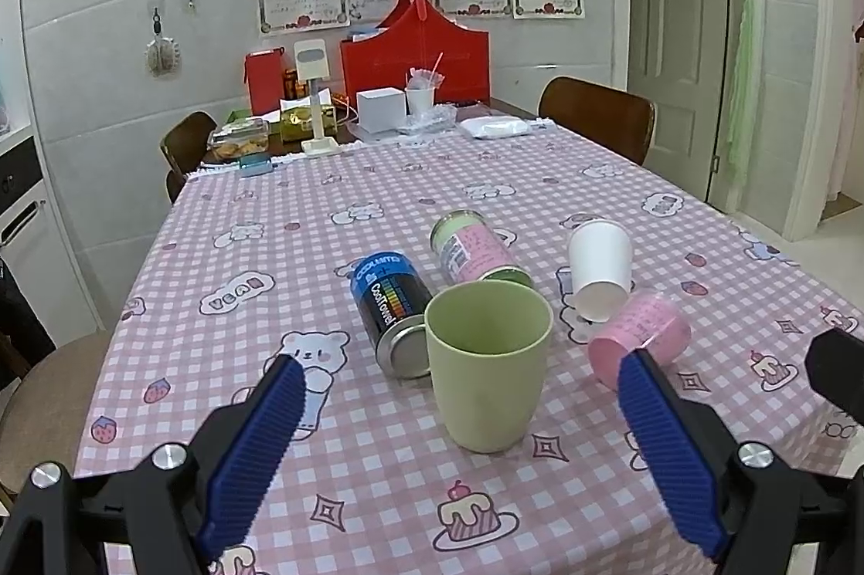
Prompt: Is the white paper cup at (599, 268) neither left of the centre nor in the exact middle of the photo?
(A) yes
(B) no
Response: A

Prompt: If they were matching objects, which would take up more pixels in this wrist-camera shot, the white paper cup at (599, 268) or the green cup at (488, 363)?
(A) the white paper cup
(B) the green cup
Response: B

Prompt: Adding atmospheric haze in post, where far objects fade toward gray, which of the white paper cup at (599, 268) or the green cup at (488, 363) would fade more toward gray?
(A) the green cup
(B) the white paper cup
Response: B

